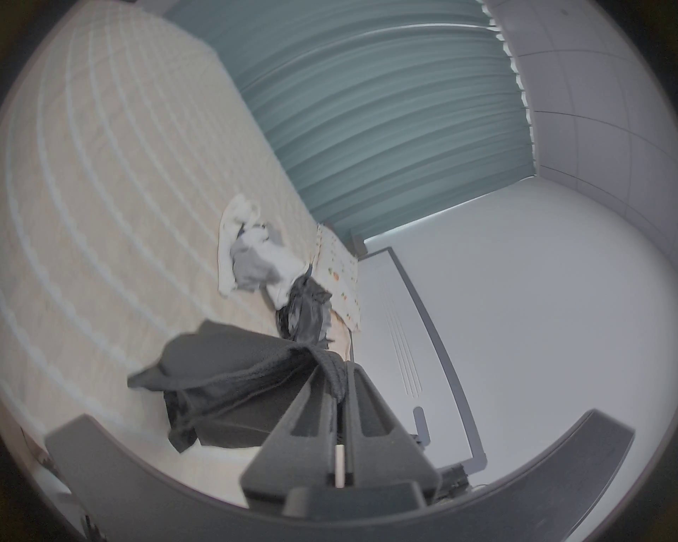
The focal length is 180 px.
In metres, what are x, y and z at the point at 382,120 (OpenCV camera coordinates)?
(0.353, -1.199, 1.180)

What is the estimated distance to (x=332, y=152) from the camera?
1337 mm

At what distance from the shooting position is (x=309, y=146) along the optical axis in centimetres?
129.9

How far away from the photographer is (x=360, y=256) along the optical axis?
157.0 cm

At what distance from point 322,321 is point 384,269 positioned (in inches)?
33.39

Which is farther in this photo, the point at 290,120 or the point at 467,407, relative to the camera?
the point at 290,120

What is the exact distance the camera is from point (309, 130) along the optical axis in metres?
1.220

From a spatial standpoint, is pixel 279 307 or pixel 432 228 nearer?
pixel 279 307

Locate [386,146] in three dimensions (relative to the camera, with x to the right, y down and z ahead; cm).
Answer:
(40.2, -102.9, 130.7)

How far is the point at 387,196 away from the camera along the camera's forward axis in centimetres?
157.0

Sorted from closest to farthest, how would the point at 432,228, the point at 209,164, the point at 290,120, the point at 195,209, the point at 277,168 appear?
the point at 195,209 < the point at 209,164 < the point at 277,168 < the point at 290,120 < the point at 432,228

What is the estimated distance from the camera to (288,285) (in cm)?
47.0

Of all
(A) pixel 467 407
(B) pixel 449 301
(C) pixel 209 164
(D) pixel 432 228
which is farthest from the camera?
(D) pixel 432 228

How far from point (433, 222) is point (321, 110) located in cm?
134.2

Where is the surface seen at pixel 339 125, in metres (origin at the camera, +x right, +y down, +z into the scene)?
(0.011, -1.142, 1.206)

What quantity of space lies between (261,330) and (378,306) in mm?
771

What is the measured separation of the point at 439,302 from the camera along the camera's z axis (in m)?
0.911

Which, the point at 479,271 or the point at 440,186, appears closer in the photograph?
the point at 479,271

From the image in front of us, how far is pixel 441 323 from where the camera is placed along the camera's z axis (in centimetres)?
81.1

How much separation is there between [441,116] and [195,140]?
175.7 cm

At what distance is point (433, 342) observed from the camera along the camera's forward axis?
751 millimetres

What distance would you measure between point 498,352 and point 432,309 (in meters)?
0.388

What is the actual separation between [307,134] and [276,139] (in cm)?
25.4
